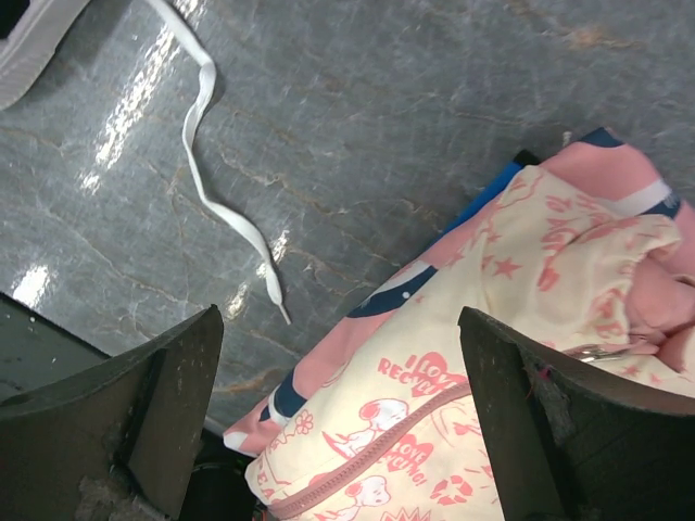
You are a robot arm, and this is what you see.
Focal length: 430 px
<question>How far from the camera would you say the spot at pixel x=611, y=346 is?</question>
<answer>7.2 in.</answer>
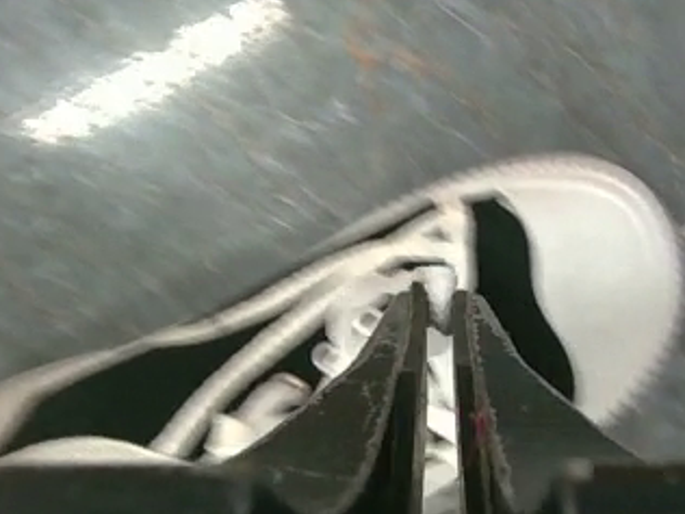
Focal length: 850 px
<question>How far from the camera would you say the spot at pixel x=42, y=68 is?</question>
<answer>11.6 in.</answer>
